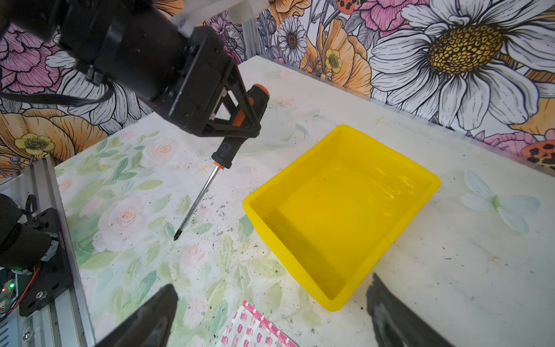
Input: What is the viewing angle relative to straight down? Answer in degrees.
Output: About 39 deg.
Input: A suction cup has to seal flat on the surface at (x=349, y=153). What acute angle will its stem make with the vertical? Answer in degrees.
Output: About 88 deg.
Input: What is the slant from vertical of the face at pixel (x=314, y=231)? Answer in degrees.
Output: About 89 deg.
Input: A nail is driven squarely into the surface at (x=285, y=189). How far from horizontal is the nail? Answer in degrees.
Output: About 1 deg.
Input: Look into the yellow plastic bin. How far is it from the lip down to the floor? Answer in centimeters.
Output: About 7 centimetres.
